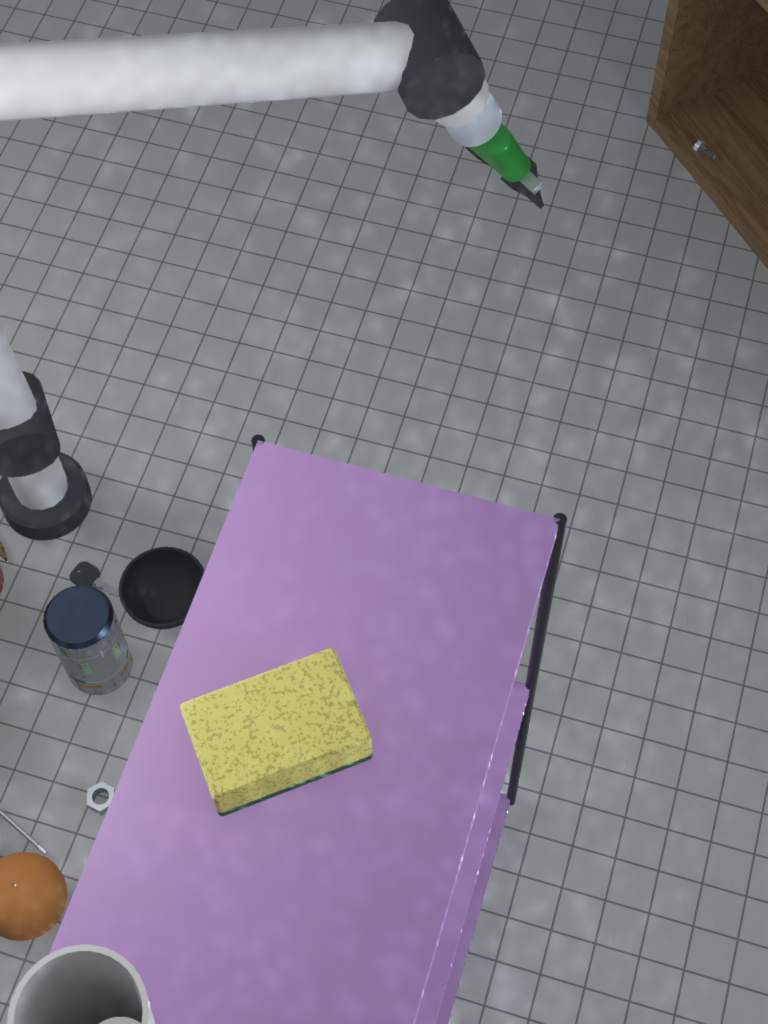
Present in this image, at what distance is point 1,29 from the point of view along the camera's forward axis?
6.500 ft

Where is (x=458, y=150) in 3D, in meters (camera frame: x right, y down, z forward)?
(0.090, -0.437, 1.871)

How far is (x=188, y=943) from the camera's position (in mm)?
858

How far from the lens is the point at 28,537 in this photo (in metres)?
1.619

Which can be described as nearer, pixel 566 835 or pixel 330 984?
pixel 330 984

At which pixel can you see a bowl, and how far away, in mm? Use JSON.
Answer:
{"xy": [160, 586], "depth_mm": 1592}

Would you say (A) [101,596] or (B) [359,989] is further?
(A) [101,596]

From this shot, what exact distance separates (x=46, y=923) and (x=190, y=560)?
388 mm

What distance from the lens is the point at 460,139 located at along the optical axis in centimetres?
135.9

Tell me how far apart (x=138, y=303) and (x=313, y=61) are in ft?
2.011

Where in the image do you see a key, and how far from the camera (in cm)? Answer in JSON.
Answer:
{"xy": [90, 577], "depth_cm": 160.0}

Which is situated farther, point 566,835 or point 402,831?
point 566,835

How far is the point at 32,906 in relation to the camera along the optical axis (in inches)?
54.05

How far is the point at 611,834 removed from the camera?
4.801 ft

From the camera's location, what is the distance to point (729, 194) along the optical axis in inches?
71.23

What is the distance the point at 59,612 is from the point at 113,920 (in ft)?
2.031

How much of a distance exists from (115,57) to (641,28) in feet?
3.302

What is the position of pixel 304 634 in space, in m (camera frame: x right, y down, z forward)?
(-0.049, 0.075, 0.946)

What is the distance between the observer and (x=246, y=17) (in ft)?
6.510
